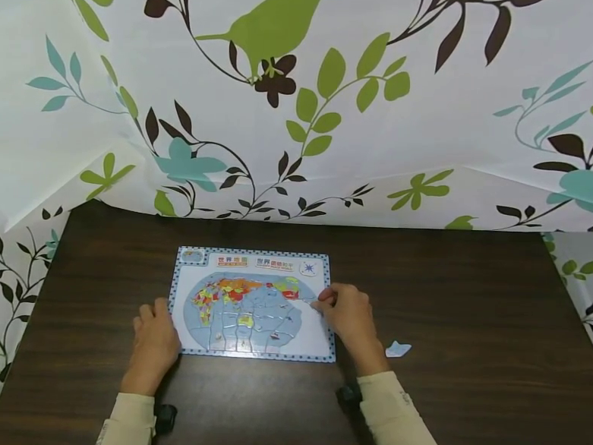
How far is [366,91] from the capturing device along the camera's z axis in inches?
14.62

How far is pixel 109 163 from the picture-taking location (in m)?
0.516

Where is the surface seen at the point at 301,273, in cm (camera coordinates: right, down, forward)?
(0.9, 11.1, 68.2)

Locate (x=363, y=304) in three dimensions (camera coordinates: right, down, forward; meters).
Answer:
(0.104, 0.144, 0.568)

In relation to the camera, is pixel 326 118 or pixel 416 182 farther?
pixel 416 182

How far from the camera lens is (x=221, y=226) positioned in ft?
2.412

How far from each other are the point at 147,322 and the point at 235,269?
0.199 m

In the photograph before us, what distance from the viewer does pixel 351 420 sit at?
0.561m

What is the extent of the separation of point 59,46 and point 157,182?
12.08 inches

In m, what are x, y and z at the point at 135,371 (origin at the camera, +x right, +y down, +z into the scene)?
(-0.222, 0.230, 0.451)

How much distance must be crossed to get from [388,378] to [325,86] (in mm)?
416

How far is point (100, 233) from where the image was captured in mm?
677

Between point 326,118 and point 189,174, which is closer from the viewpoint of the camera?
point 326,118

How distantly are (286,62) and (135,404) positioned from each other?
475mm

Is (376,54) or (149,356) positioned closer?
(376,54)

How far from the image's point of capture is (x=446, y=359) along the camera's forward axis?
24.80 inches

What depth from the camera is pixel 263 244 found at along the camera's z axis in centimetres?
71.4

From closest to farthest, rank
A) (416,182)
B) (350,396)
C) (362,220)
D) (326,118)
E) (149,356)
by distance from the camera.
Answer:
(326,118)
(149,356)
(350,396)
(416,182)
(362,220)

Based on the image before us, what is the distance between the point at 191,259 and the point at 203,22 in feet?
1.568

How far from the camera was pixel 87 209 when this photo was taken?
703 mm

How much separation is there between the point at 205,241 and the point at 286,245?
0.554ft

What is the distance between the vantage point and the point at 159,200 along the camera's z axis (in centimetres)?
64.6

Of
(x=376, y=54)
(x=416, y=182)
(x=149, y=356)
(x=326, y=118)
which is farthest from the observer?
(x=416, y=182)
